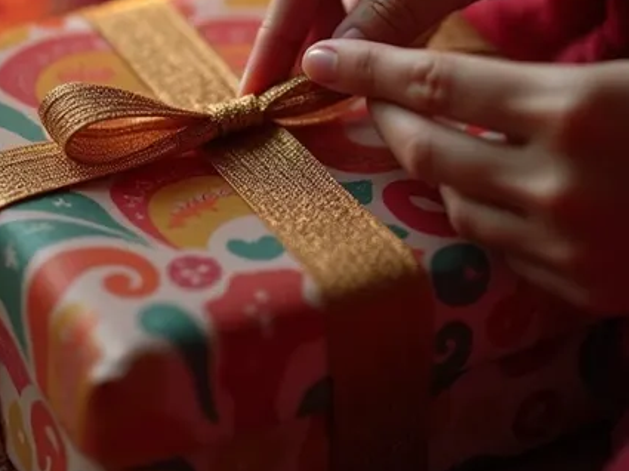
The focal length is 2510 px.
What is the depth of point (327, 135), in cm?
59.8
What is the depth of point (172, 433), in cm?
53.0
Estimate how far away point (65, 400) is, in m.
0.532
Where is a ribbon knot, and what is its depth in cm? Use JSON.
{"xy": [167, 125], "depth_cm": 57.8}
